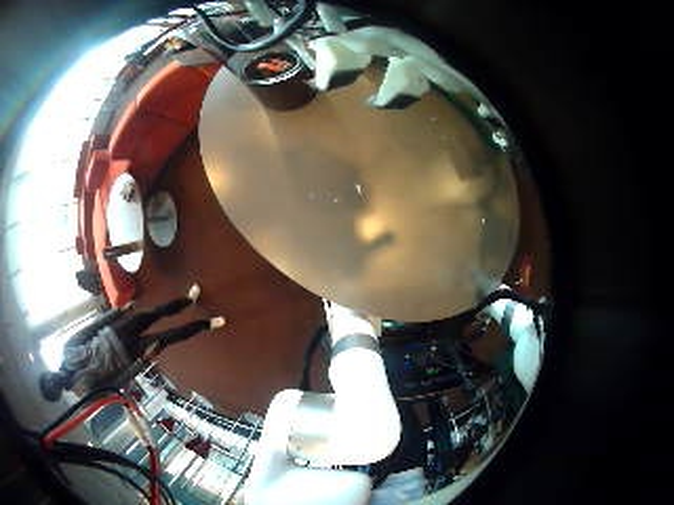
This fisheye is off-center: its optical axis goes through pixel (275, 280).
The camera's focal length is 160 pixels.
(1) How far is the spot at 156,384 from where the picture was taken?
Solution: 2.95 m.
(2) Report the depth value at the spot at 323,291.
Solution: 0.30 m.
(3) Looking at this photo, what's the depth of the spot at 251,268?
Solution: 1.20 m.
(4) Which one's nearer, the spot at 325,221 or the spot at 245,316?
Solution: The spot at 325,221.
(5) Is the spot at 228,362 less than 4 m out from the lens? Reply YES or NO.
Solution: YES.
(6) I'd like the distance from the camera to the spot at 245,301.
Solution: 1.32 m.
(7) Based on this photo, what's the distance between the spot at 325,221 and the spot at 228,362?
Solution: 1.92 m.
